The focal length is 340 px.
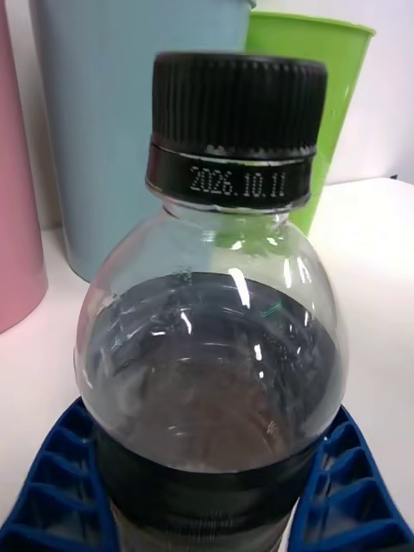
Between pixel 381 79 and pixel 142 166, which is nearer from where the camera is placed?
pixel 142 166

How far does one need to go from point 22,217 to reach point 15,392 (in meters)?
0.119

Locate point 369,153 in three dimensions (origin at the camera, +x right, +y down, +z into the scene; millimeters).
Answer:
(328, -248, 674)

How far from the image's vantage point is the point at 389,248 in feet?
1.443

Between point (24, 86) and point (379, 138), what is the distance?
24.80 inches

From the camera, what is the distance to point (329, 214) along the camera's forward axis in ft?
1.712

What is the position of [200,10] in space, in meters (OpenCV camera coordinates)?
(-0.003, -0.160, 0.201)

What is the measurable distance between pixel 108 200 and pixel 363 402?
233mm

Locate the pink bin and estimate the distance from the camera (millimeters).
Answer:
(15,172), 221 millimeters

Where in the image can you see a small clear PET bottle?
[207, 362]

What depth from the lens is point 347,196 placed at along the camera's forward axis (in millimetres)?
603

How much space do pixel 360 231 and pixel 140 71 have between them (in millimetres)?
380

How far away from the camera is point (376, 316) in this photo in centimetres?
31.2

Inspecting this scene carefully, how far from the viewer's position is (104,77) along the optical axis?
0.698 ft

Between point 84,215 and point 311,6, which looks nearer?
point 84,215

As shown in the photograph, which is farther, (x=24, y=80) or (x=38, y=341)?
(x=24, y=80)

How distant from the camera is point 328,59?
11.91 inches

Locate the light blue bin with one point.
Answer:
[128,113]

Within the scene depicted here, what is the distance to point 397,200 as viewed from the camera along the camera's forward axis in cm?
61.2

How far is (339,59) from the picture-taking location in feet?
1.003
